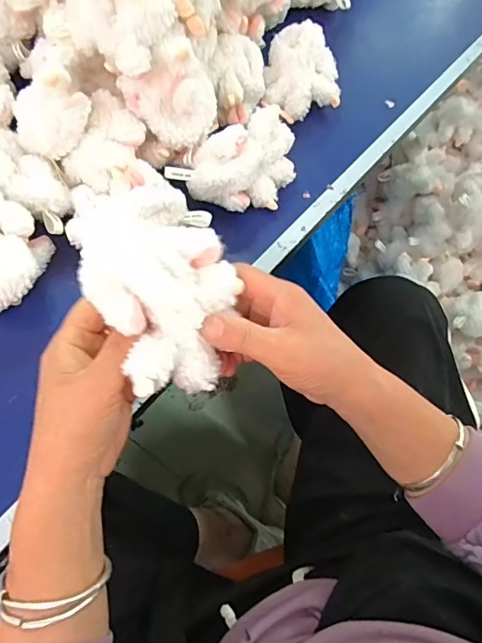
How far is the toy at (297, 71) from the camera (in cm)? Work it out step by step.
Edge pixels: (302, 21), (301, 120)
Physical span: about 12.4 cm
Span in the image = sqrt((302 - 301)^2 + (120 - 21)^2) = 99 px
Focal length: about 470 px
Depth = focal length * physical span / span in the image = 470 * 12.4 / 99 = 58.9 cm
